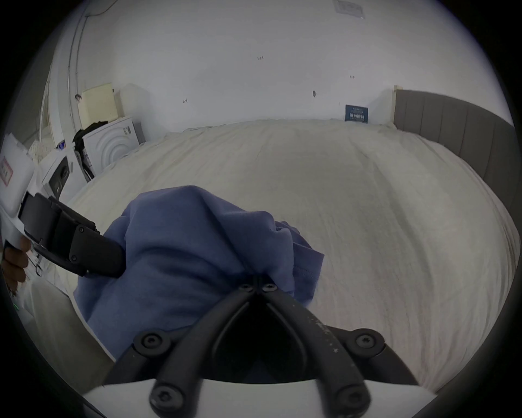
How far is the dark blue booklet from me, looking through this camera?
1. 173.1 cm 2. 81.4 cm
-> 2
